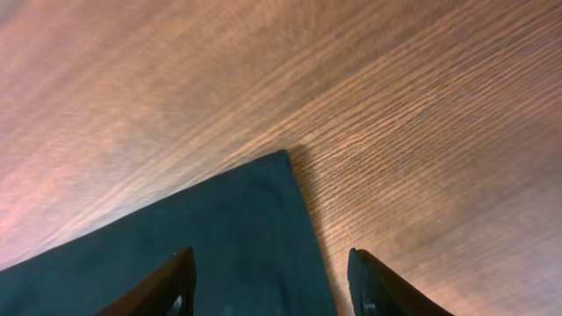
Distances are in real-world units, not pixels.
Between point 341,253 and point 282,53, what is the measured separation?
116 millimetres

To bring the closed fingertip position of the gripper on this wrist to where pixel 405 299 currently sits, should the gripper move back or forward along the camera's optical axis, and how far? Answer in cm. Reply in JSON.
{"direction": "back", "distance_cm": 3.4}

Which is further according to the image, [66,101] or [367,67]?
[66,101]

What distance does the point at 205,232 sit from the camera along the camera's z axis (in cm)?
17.0

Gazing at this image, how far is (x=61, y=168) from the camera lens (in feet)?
0.713

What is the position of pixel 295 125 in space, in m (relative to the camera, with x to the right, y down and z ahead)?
(0.010, -0.018, 0.160)

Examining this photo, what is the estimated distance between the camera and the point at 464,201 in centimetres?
12.9

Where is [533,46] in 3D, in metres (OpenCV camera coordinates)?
(0.115, -0.050, 0.127)

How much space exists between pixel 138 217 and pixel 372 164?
5.96 inches

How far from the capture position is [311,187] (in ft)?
0.501

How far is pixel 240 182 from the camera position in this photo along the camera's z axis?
0.546 feet

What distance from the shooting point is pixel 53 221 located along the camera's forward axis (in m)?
0.213

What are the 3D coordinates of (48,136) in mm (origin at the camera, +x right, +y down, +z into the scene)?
(-184, -16, 226)

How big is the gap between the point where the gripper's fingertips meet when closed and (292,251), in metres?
0.059

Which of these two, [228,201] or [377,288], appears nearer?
[377,288]

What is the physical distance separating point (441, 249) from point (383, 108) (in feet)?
0.237

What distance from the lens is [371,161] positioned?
14.4 centimetres

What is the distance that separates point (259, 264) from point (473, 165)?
0.117 m

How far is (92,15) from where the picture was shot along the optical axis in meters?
0.226

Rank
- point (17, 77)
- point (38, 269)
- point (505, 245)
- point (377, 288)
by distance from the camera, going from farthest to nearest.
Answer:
point (17, 77)
point (38, 269)
point (505, 245)
point (377, 288)

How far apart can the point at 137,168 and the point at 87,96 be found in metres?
0.079

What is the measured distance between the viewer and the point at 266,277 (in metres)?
0.154

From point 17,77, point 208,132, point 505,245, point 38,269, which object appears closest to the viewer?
point 505,245

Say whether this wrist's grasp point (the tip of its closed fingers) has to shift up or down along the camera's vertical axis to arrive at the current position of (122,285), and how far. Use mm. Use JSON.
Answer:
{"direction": "down", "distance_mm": 50}

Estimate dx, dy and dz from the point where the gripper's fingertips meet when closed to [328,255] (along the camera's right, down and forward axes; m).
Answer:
(0.026, 0.016, 0.051)

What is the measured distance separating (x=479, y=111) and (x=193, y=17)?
0.178m

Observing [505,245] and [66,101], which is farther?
[66,101]
